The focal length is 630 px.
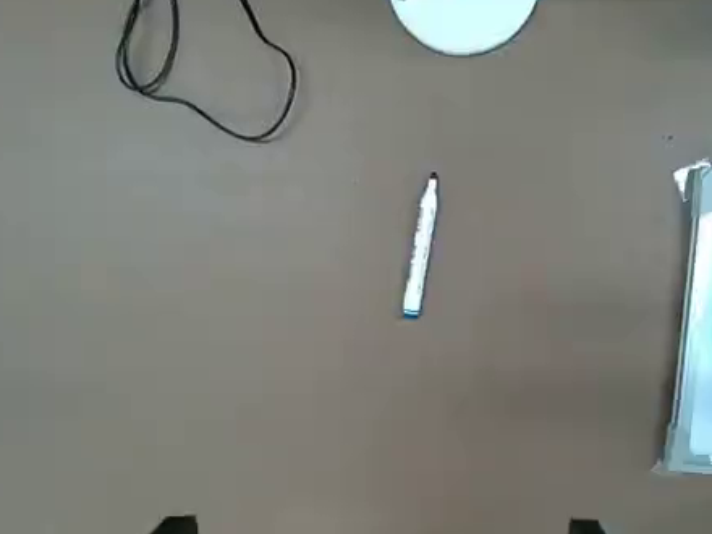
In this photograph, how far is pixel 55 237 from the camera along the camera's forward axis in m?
0.628

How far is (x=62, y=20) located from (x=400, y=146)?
12.80 inches

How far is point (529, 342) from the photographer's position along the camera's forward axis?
59.2 cm

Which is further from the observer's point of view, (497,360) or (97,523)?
(97,523)

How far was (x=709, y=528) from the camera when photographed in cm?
58.5

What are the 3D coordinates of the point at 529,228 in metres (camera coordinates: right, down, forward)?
(0.165, -0.036, 0.587)

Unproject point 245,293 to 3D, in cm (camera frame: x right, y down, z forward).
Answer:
(-10.5, 2.7, 61.5)

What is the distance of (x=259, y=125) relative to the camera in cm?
60.5

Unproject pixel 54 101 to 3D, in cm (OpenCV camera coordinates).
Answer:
(-27.5, -15.1, 62.1)

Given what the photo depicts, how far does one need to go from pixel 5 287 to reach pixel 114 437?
0.177 m

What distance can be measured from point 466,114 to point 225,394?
353 mm

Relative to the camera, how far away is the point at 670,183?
57.2cm

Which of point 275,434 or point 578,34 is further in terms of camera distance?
point 275,434

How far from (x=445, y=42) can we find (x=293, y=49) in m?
0.138

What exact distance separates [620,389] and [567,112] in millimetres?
270

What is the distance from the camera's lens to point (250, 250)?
61.2 cm

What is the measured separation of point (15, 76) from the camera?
2.042ft

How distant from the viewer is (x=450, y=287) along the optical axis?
59.7cm

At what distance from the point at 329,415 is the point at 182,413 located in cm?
14.5

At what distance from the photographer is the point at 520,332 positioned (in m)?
0.593
